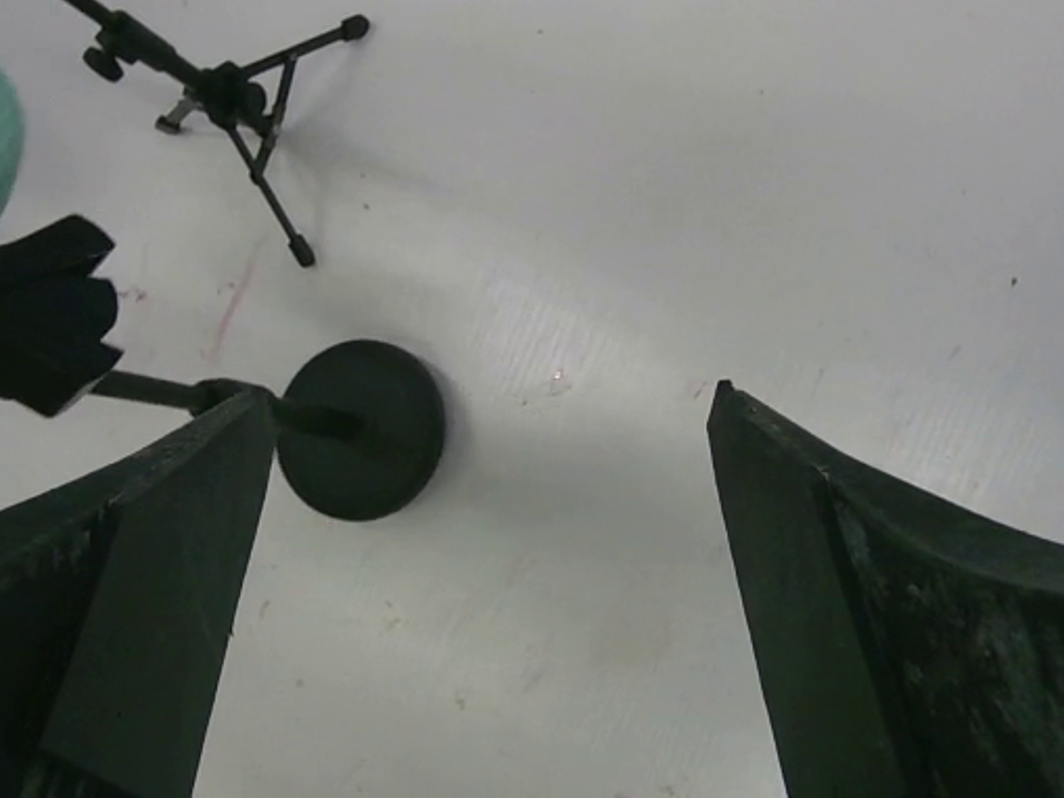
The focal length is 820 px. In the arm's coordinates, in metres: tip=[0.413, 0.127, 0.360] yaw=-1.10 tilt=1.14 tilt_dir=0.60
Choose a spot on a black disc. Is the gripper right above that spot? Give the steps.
Black disc: at (377, 381)
Going straight down, the gripper lands at: (678, 475)
Error right in the picture ~ -0.185 m
Error up in the picture ~ 0.063 m
Picture right, in the arm's axes = (cos(yaw), sin(yaw)) = (cos(-1.10), sin(-1.10)) = (0.454, -0.891)
Picture up, in the arm's axes = (-sin(yaw), cos(yaw)) = (0.891, 0.454)
Move = error right * picture right + error up * picture up = -0.185 * (0.454, -0.891) + 0.063 * (0.891, 0.454) = (-0.028, 0.193) m
Goal = tip + move = (0.413, 0.127) + (-0.028, 0.193) = (0.385, 0.320) m
Distance to move = sqrt((-0.028)**2 + 0.193**2) = 0.195 m
Lined up (within 0.02 m)? 0.195 >= 0.02, so no
